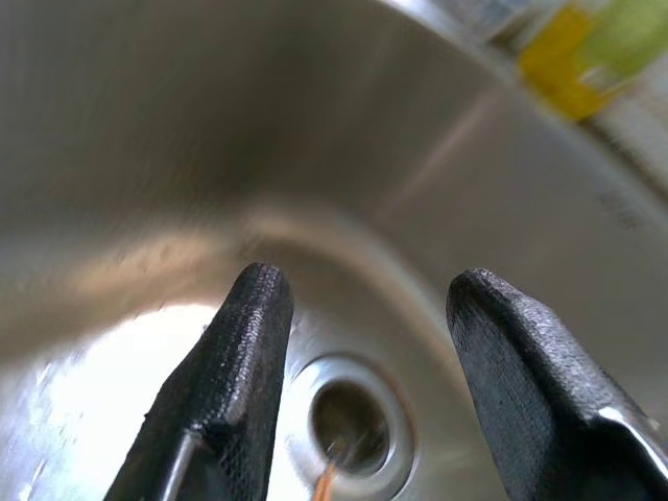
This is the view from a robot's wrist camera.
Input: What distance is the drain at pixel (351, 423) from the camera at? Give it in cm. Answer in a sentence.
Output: The camera is separated from the drain at pixel (351, 423) by 30.2 cm.
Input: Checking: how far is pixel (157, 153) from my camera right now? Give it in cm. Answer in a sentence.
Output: Judging by eye, pixel (157, 153) is 24.1 cm from the camera.
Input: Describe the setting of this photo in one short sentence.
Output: The camera is looking down into a stainless steel sink.
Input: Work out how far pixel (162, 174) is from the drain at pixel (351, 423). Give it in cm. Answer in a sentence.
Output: The distance separating pixel (162, 174) and the drain at pixel (351, 423) is roughly 21.1 cm.
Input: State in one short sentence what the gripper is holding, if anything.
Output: The gripper's jaws are open and holding nothing.
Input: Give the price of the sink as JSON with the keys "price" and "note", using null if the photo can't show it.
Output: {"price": null, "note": "The photo can't show what the sink cost."}
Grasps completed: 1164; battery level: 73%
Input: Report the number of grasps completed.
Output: 1164 grasps
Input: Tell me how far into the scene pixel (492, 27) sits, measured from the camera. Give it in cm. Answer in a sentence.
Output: Along the camera's viewing axis, pixel (492, 27) is 29.3 cm out.
